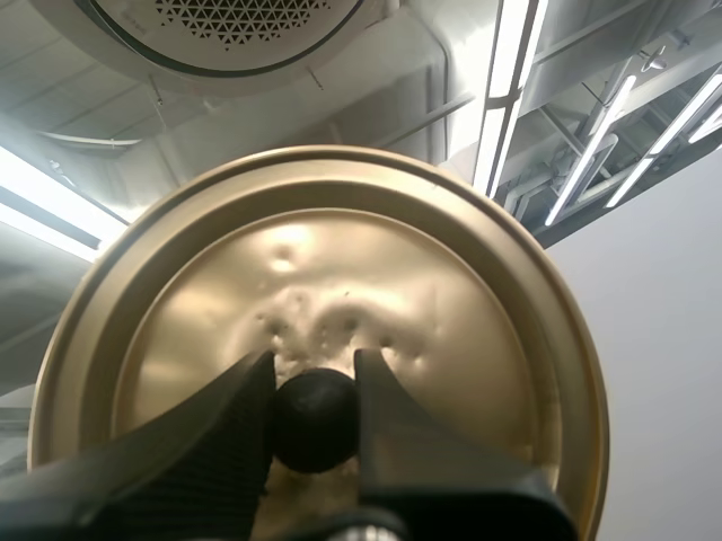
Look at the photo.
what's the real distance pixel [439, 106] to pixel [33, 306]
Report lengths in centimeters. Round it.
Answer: ~239 centimeters.
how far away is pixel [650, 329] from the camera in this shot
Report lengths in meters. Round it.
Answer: ~0.48 meters.
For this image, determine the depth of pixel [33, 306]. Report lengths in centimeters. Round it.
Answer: ~227 centimeters.
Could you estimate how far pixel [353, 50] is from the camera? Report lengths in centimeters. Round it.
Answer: ~205 centimeters.
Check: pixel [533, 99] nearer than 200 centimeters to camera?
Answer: Nope.
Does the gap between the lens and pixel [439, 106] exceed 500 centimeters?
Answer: Nope.
